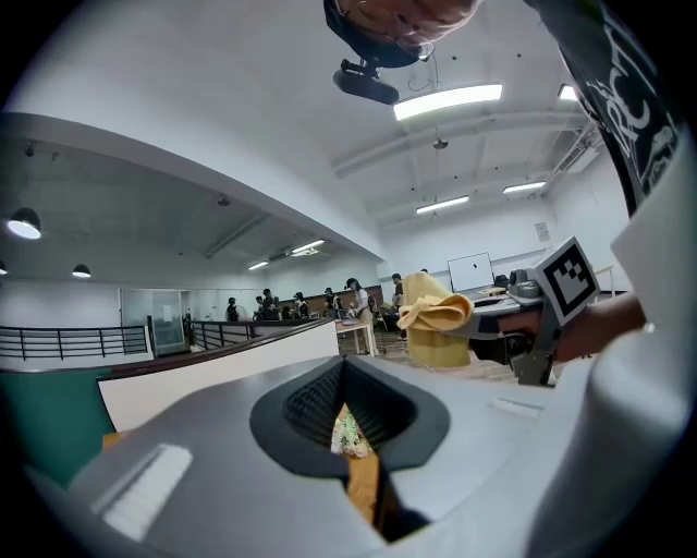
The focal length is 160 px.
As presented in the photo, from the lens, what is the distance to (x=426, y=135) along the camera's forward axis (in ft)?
6.88

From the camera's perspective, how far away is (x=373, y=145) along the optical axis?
7.805ft

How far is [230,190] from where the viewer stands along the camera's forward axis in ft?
3.36

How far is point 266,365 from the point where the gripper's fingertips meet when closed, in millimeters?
1077

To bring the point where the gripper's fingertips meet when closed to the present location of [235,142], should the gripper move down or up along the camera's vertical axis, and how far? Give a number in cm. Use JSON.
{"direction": "up", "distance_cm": 114.8}

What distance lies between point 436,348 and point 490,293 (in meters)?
4.78

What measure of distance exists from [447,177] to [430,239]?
185.3 cm

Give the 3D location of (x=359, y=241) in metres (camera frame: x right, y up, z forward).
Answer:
(0.209, 0.735, 3.183)

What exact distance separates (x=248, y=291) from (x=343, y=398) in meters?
5.74

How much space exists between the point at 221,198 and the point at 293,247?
266.8 centimetres

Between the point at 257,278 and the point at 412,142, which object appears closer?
the point at 412,142

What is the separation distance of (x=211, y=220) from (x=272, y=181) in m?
2.67

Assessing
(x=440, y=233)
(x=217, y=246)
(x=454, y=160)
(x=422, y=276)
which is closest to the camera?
(x=422, y=276)

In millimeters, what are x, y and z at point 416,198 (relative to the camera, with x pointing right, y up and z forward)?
(1710, 2032, 3774)

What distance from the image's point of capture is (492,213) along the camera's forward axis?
3869 millimetres

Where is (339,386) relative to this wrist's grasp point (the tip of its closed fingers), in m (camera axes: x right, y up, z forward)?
(-0.014, -0.014, -0.019)

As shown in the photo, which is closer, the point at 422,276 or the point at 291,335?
the point at 422,276

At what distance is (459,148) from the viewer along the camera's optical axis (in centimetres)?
234.6

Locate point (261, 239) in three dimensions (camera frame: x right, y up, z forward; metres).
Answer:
(-2.359, 1.066, 4.072)

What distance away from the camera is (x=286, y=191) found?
1.49 metres

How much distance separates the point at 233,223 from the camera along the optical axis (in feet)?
10.40

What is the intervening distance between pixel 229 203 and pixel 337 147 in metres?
1.92

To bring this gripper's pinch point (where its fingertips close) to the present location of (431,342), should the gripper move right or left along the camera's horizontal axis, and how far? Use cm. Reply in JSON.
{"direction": "right", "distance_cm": 9.1}

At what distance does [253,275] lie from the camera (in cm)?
502.2

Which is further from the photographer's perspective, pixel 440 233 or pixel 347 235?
pixel 440 233

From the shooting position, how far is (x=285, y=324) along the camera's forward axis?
202.5 centimetres

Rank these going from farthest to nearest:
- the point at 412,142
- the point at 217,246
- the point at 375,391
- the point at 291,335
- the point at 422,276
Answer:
the point at 217,246 → the point at 412,142 → the point at 291,335 → the point at 422,276 → the point at 375,391
